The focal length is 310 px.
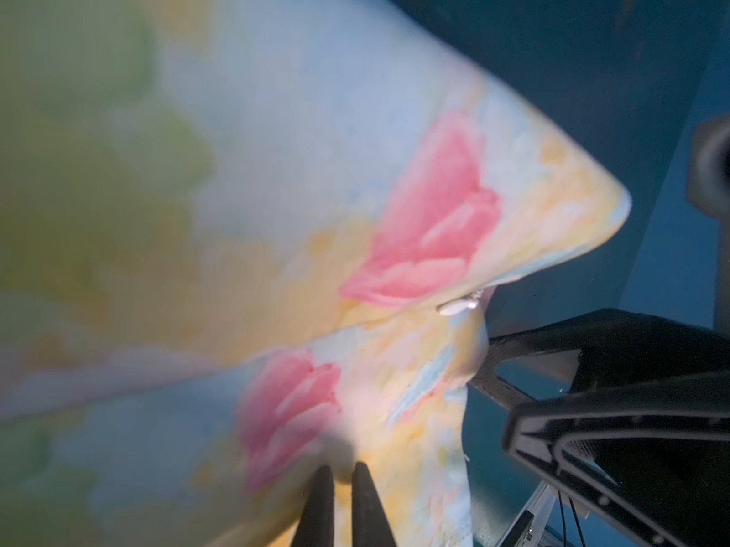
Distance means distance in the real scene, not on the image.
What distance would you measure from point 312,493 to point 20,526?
0.055 m

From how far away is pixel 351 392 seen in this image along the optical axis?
88 millimetres

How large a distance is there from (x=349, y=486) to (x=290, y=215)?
68 mm

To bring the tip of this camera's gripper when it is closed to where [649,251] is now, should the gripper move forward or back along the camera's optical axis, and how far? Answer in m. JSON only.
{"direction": "forward", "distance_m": 0.283}

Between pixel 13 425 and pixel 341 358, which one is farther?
pixel 341 358

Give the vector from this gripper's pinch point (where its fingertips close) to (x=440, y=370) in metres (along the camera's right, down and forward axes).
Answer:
(0.034, -0.019, 0.022)

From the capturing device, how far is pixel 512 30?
0.093 m

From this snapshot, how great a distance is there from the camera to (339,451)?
93mm

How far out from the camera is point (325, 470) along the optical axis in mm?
86

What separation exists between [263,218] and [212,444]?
0.049m

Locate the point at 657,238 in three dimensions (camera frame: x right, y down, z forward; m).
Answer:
(0.327, -0.037, 0.369)

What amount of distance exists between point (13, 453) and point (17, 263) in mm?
29

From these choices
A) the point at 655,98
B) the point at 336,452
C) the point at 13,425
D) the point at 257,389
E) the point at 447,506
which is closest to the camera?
the point at 13,425

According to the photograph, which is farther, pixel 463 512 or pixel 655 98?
pixel 655 98

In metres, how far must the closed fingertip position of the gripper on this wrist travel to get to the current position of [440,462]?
0.060

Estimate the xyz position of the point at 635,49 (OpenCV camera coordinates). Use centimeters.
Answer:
(13.8, -10.8, 17.2)

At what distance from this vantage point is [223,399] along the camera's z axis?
63mm

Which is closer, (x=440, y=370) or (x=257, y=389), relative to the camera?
(x=257, y=389)

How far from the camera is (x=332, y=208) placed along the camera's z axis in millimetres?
51

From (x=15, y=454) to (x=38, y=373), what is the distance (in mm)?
14

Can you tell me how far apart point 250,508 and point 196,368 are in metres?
0.044

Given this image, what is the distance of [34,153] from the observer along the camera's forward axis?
1.46 inches

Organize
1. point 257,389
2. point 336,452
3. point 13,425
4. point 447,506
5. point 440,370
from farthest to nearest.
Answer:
point 447,506, point 440,370, point 336,452, point 257,389, point 13,425

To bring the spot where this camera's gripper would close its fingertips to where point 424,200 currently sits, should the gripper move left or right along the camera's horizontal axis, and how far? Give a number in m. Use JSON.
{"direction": "right", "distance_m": 0.017}

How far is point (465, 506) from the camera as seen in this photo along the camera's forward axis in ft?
0.502

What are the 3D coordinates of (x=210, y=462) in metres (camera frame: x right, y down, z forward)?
(-0.035, 0.040, 0.065)

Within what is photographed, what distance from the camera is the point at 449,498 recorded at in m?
0.143
